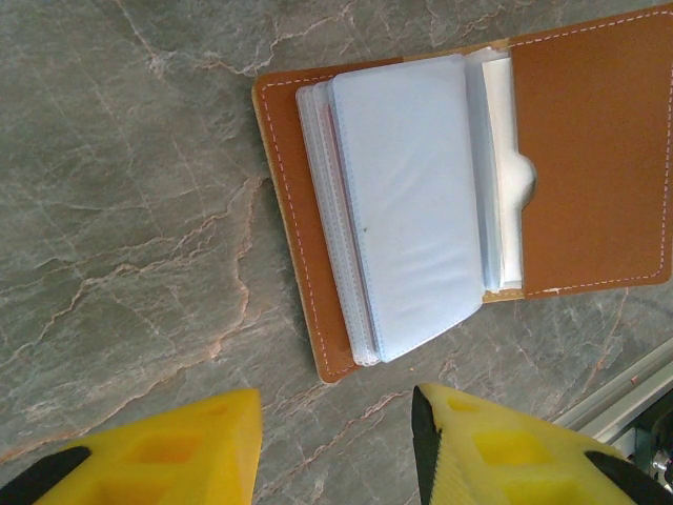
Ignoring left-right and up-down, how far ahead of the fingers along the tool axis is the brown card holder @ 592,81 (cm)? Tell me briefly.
Estimated 9.3 centimetres.
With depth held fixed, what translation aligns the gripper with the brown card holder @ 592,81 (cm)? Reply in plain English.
9.2 centimetres to the right and 6.3 centimetres up, then it's aligned.
